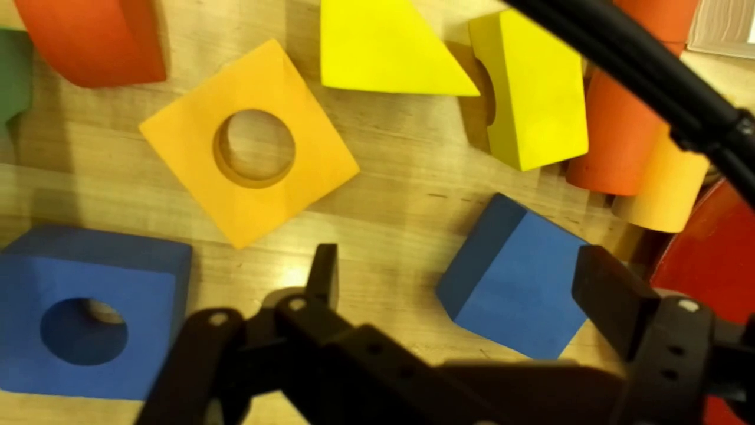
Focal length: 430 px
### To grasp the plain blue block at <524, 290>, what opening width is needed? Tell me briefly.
Best guess: 3.3 inches.

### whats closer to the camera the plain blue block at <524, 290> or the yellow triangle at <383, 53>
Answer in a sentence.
I'd say the yellow triangle.

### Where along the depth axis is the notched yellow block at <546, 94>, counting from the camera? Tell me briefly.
Close to 8.2 inches.

